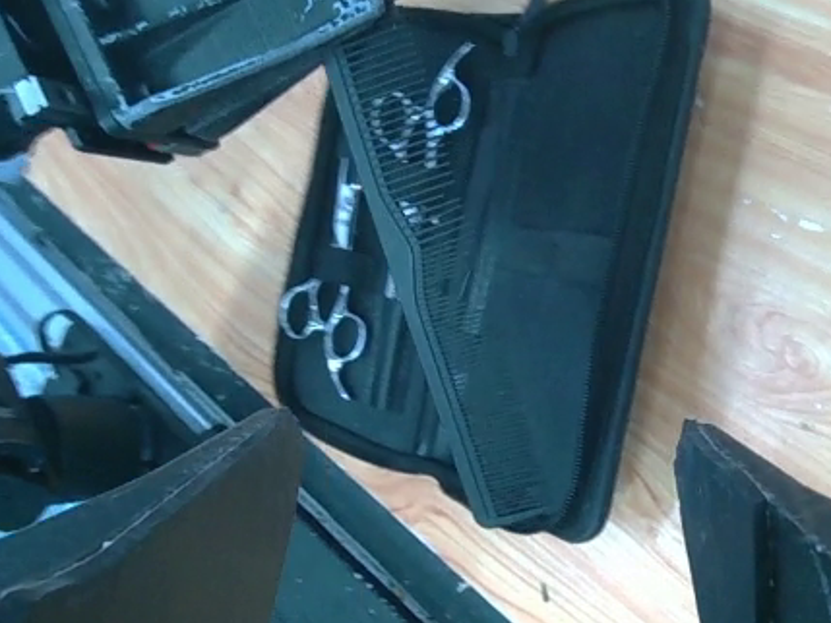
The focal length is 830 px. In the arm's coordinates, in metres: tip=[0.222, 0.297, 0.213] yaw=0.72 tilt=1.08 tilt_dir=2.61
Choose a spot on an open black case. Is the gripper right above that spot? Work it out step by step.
Open black case: at (580, 165)
Where the gripper would land: (770, 427)
Gap right in the image ≈ -0.066 m
Gap up in the image ≈ 0.107 m
Image right, in the arm's axes = (cos(yaw), sin(yaw)) = (cos(0.72), sin(0.72)) = (0.752, 0.659)
Image up, in the arm's axes = (-sin(yaw), cos(yaw)) = (-0.659, 0.752)
Move = gap right × image right + gap up × image up = -0.066 × (0.752, 0.659) + 0.107 × (-0.659, 0.752) = (-0.120, 0.037) m
New position = tip + move = (0.222, 0.297) + (-0.120, 0.037) = (0.102, 0.334) m
Length of the move = √((-0.120)² + 0.037²) = 0.126 m
Lined up (within 0.02 m)? 0.126 ≥ 0.02, so no
